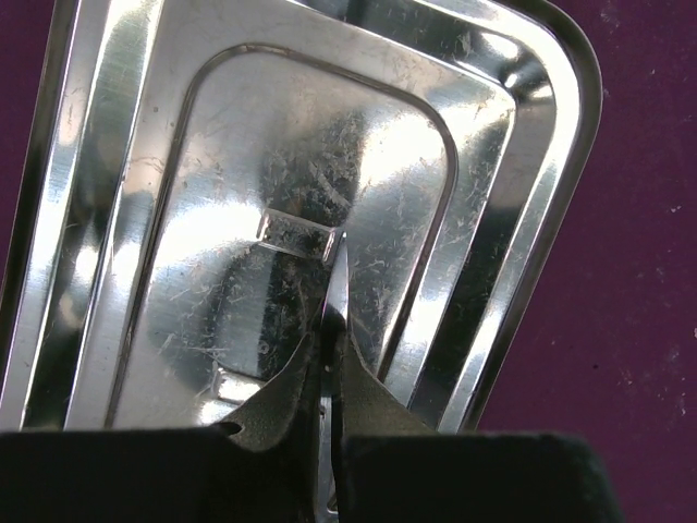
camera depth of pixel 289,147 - 0.139 metres.
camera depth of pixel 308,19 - 0.131 metres.
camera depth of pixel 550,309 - 0.158 metres.
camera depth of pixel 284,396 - 0.088 metres.
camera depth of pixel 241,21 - 0.130 metres.
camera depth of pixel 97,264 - 0.142 metres.
